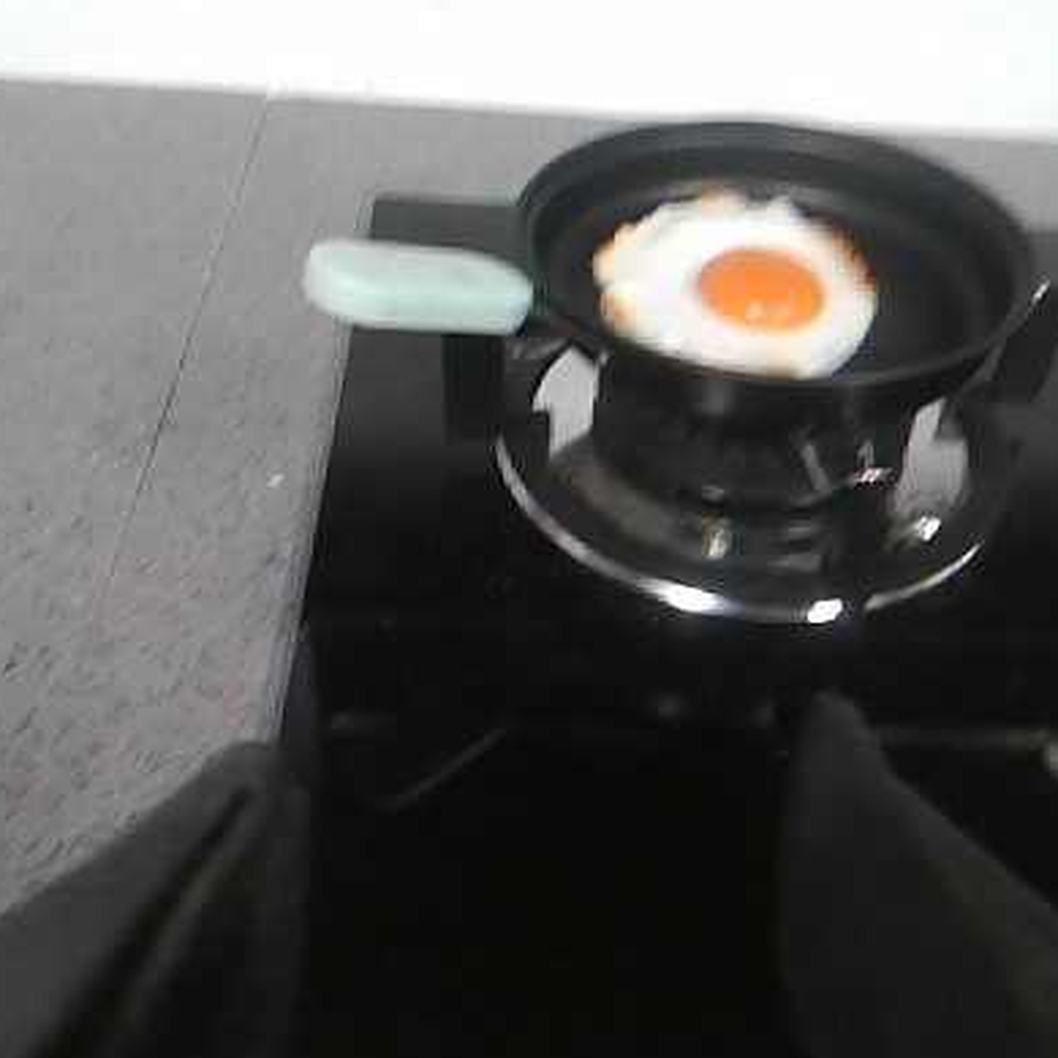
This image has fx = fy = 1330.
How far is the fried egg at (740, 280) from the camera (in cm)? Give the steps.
Physical size ≈ 9.1 cm
Opposite edges: (593, 259), (876, 300)
Apparent size = √((876 - 593)² + (300 - 259)²) = 286 px
Distance = focal length × physical size / apparent size = 1330 × 9.1 / 286 = 42.3 cm
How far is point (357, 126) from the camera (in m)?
0.649
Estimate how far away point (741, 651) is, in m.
0.406
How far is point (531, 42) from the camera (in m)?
0.655
